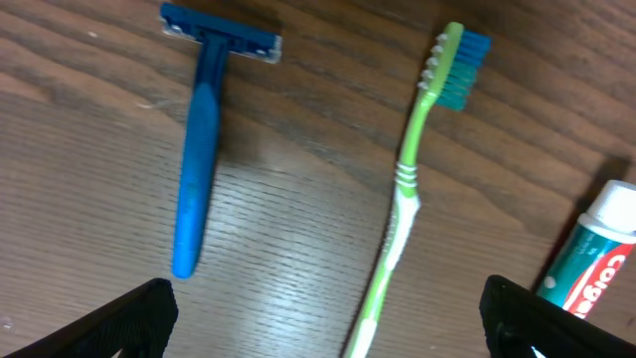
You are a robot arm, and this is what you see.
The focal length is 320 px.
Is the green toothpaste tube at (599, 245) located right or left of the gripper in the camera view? right
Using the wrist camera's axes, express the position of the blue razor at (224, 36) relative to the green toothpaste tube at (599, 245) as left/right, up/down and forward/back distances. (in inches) left: 6.3 inches; up: 3.1 inches; back: 1.3 inches
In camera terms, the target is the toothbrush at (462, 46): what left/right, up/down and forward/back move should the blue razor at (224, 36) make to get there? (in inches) right: 3.4 inches; down: 0.0 inches; forward: 0.3 inches
